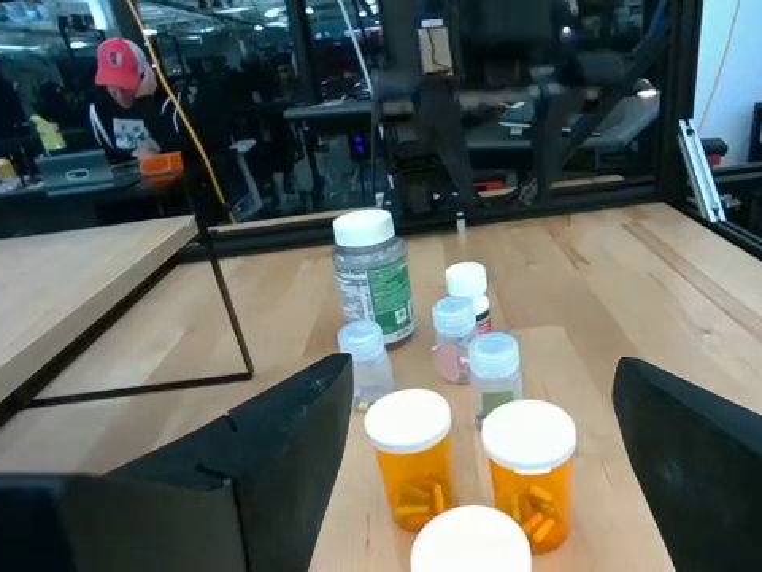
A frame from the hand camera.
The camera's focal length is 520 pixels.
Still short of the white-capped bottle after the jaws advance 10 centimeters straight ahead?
no

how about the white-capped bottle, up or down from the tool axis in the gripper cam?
down

